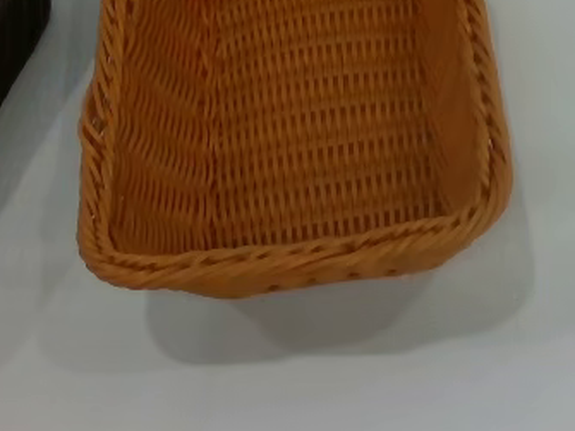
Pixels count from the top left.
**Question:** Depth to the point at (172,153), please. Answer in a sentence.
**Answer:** From the viewpoint of this photo, the point at (172,153) is 541 mm away.

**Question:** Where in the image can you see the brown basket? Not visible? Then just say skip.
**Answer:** (294,54)

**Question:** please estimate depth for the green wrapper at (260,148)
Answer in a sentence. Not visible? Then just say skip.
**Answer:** skip

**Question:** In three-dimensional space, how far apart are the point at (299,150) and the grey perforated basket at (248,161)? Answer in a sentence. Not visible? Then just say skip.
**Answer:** skip

